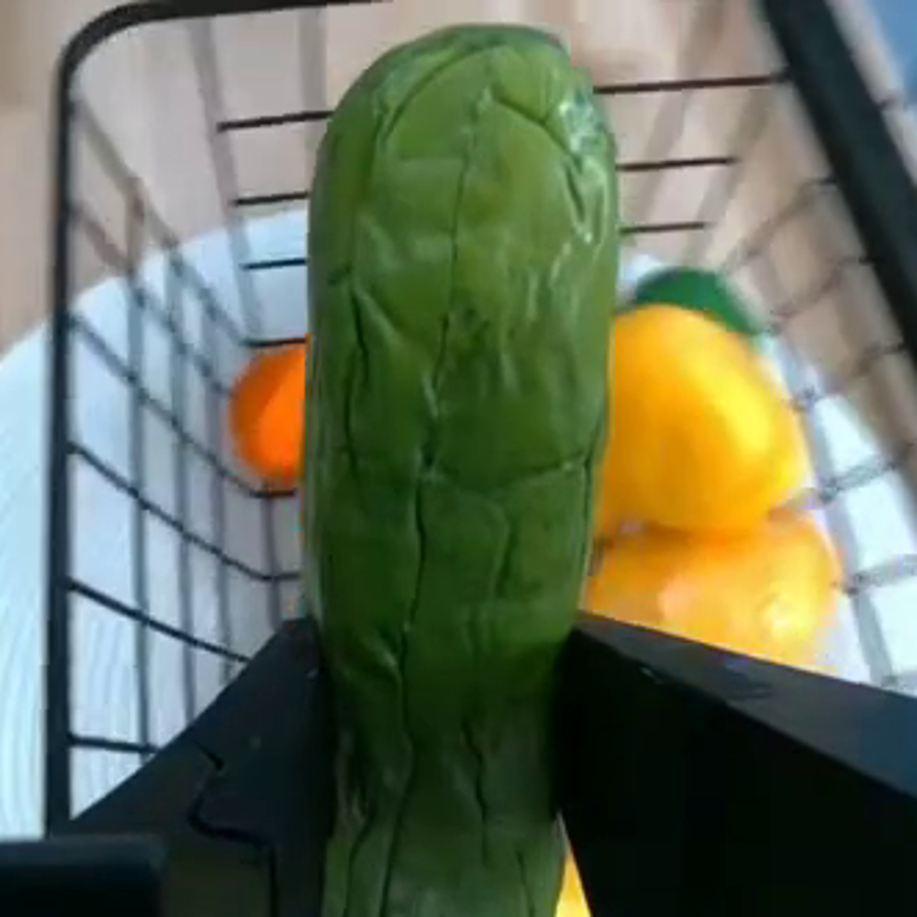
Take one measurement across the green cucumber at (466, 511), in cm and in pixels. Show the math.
Physical size: about 2.8 cm
Edges: (305, 508), (590, 514)
Size in the image = sqrt((590 - 305)^2 + (514 - 508)^2) = 285 px
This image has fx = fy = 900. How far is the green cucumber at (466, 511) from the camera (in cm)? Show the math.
Depth = focal length * physical size / size in the image = 900 * 2.8 / 285 = 8.8 cm
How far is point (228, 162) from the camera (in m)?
0.354
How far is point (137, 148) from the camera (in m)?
0.356
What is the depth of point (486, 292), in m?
0.080
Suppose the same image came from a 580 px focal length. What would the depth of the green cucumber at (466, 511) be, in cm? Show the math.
Depth = focal length * physical size / size in the image = 580 * 2.8 / 285 = 5.7 cm
